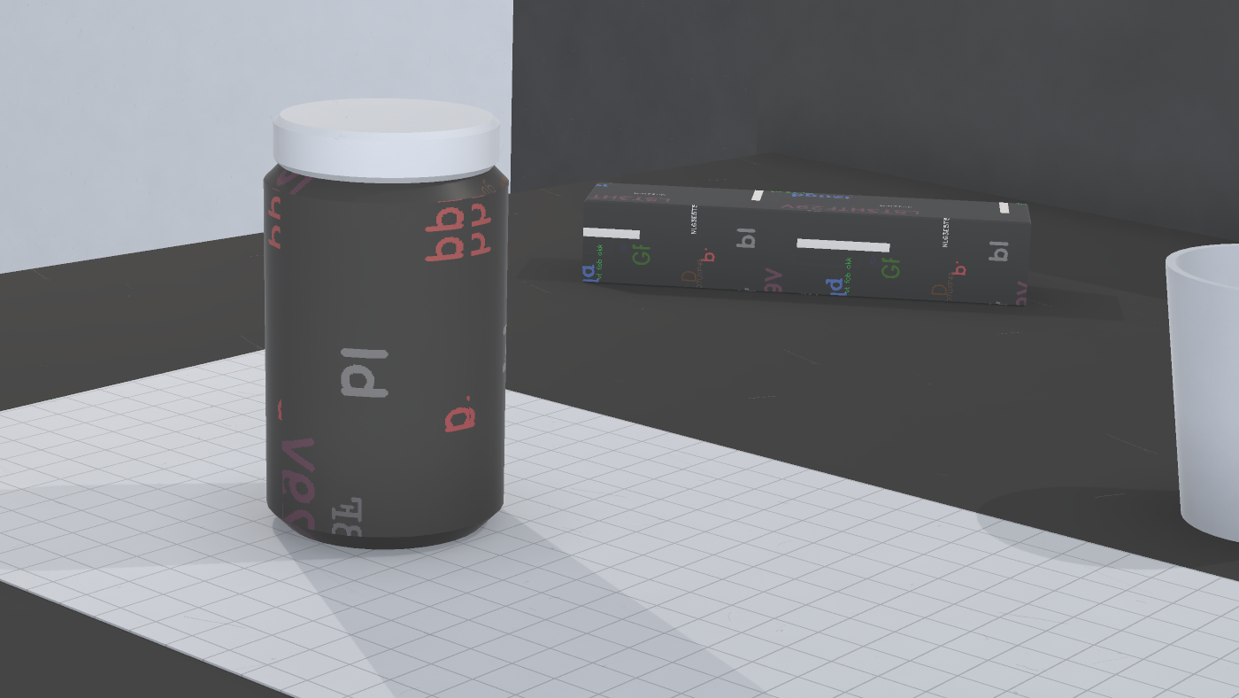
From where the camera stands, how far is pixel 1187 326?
2.546 ft

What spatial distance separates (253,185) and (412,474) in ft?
10.138

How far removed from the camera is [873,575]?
0.742 meters

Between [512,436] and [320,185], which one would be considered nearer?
[320,185]

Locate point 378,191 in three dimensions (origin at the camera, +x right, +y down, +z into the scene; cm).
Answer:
(-7.1, -4.6, 72.1)

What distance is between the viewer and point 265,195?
744 mm

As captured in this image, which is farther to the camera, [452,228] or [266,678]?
[452,228]

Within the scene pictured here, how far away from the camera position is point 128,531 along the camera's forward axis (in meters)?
0.763

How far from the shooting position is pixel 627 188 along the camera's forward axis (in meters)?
1.131

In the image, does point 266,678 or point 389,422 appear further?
point 389,422

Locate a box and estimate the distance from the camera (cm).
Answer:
[807,244], 109.3 cm

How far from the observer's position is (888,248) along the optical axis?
3.573 feet

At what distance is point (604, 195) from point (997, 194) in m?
0.312

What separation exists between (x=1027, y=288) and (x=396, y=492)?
464 millimetres

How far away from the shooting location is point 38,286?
3.529 feet

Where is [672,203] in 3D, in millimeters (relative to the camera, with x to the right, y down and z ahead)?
(24, -65, 1099)

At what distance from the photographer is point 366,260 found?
72.3 centimetres

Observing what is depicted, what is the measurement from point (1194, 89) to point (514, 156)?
4.352 feet
